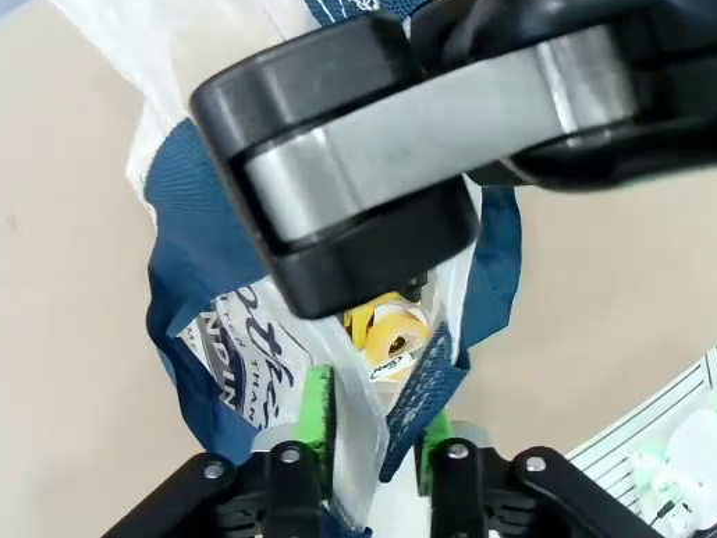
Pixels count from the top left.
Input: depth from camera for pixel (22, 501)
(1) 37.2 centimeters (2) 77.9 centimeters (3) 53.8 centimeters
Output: (1) 37.2 centimeters
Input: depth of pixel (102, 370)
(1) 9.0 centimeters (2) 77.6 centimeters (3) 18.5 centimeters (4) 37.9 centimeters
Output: (4) 37.9 centimeters
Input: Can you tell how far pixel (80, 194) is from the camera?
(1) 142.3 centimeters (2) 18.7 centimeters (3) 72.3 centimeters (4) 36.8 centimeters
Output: (4) 36.8 centimeters
